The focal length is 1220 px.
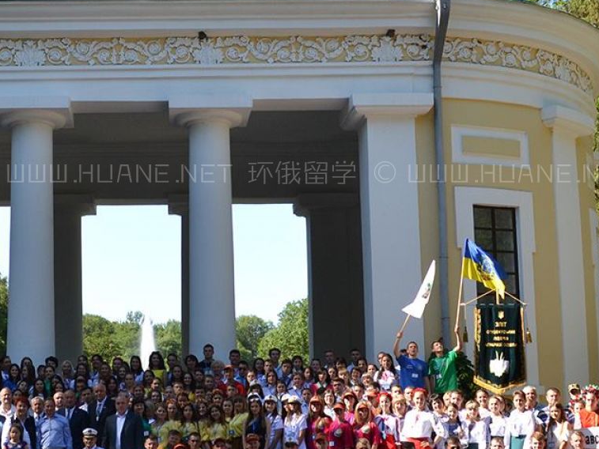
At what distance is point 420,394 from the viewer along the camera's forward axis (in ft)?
50.5

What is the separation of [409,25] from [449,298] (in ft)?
15.3

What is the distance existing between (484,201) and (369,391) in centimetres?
607

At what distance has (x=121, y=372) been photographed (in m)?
17.6

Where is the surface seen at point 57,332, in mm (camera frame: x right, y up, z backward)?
(-5633, -2509, -28046)

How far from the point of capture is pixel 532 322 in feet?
70.5

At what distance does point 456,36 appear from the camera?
21478mm

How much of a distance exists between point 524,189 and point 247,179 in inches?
314

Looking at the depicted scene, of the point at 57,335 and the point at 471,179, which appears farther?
the point at 57,335

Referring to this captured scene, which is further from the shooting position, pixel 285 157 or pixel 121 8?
pixel 285 157

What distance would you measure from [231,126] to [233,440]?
7801 mm

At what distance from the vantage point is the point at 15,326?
64.4ft

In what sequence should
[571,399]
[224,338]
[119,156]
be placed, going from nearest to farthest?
[571,399], [224,338], [119,156]

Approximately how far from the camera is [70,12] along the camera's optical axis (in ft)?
67.0

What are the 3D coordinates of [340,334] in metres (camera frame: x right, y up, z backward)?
(0.93, -2.56, -28.50)

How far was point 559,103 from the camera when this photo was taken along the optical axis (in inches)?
886

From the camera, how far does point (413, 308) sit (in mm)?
18780

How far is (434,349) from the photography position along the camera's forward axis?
1905 centimetres

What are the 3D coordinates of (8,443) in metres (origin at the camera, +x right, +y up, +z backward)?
(-3.49, -2.64, -14.34)

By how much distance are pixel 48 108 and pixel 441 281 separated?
7.15 metres

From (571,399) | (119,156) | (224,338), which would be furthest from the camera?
(119,156)

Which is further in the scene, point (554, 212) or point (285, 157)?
point (285, 157)

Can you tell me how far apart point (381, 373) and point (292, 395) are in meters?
1.94
